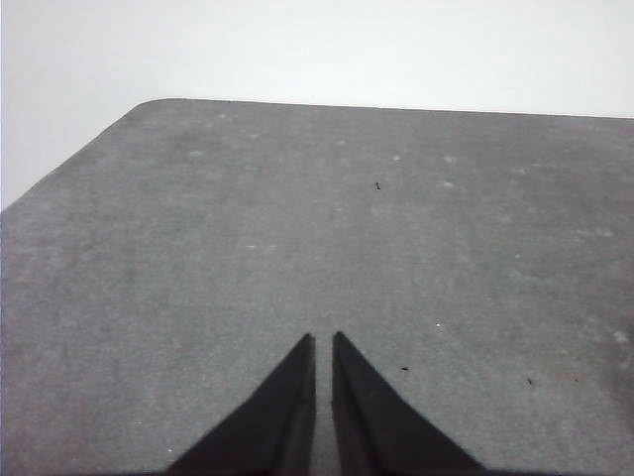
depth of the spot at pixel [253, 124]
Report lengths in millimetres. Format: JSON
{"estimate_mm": 624}

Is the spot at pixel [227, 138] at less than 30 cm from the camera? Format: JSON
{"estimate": false}

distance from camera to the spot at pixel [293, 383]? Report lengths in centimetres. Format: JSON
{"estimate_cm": 9.3}

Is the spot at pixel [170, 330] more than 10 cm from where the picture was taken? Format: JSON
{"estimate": true}

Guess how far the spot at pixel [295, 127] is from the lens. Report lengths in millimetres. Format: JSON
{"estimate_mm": 622}

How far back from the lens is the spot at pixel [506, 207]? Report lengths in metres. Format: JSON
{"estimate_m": 0.446}

